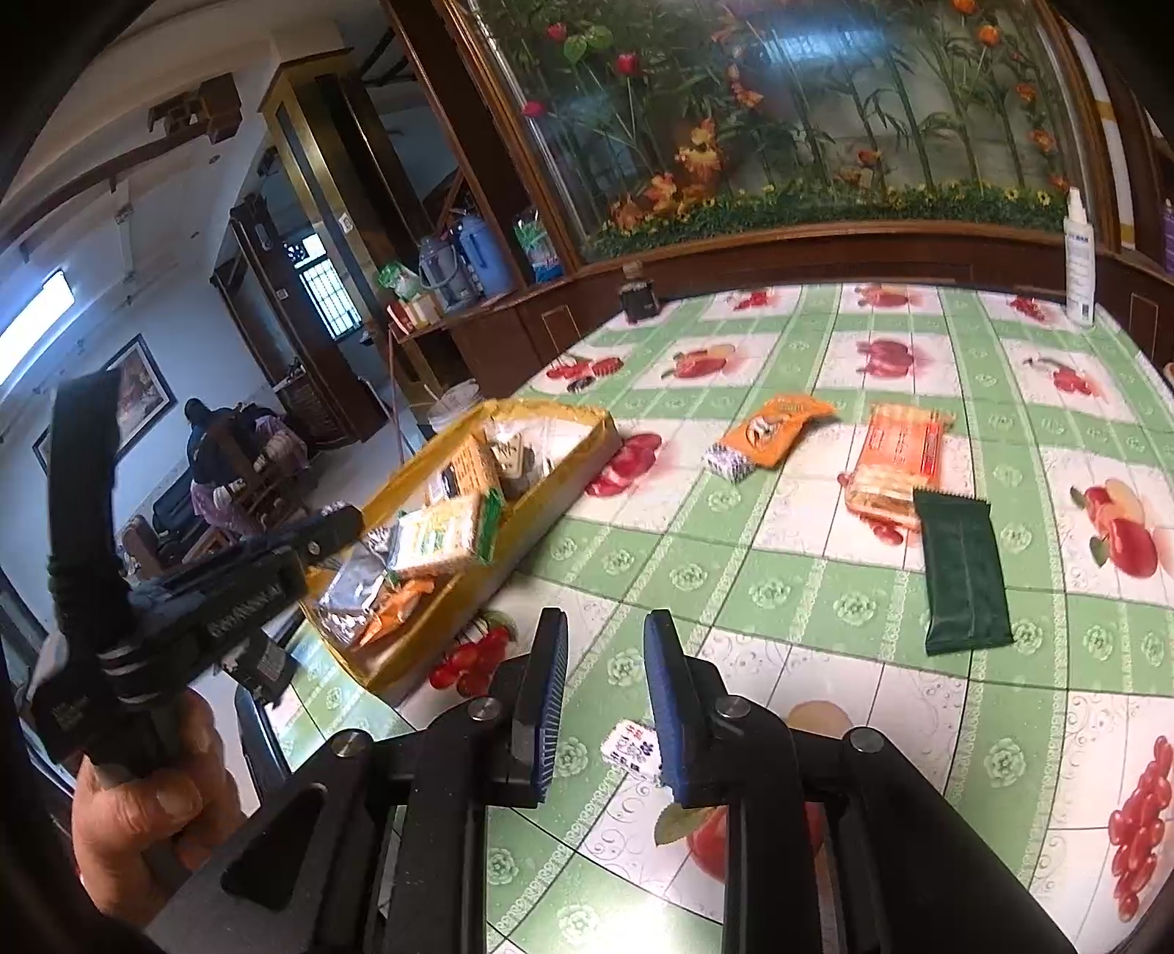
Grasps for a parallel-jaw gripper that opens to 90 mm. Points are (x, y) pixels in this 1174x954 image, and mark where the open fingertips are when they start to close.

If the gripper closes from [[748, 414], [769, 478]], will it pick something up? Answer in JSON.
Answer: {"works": true}

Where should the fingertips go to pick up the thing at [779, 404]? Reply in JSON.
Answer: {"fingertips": [[757, 405], [822, 438]]}

